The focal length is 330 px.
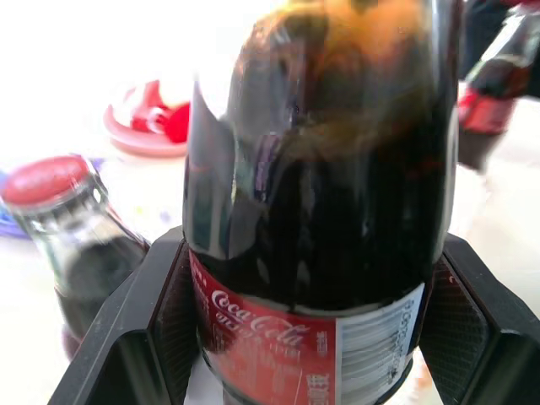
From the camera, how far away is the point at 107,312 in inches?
2.37

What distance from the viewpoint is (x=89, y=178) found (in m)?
0.120

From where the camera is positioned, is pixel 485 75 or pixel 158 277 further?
pixel 485 75

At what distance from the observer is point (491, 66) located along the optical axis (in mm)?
299

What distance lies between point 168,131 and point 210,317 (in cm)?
42.4

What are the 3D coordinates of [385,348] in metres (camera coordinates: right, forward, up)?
(0.021, 0.061, -0.027)

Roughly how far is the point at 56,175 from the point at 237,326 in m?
0.096

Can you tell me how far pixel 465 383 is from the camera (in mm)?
62

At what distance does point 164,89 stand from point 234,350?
0.467 m

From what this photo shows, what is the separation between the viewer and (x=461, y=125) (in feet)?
1.094

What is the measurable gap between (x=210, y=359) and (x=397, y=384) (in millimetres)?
41

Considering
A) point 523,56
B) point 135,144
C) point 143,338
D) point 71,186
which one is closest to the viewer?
point 143,338

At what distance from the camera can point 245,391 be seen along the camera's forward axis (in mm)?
67

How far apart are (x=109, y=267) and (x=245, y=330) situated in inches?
4.04

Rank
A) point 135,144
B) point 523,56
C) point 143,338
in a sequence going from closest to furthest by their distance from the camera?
1. point 143,338
2. point 523,56
3. point 135,144

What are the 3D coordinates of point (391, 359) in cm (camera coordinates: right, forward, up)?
(2.4, 6.4, -3.1)

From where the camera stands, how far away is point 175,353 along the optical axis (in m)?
0.065

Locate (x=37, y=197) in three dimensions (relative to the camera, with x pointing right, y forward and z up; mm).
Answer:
(-80, 113, 2)

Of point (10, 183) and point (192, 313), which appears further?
point (10, 183)

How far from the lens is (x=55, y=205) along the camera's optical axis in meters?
0.113

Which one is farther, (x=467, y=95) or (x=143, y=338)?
(x=467, y=95)

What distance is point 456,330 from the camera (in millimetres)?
64
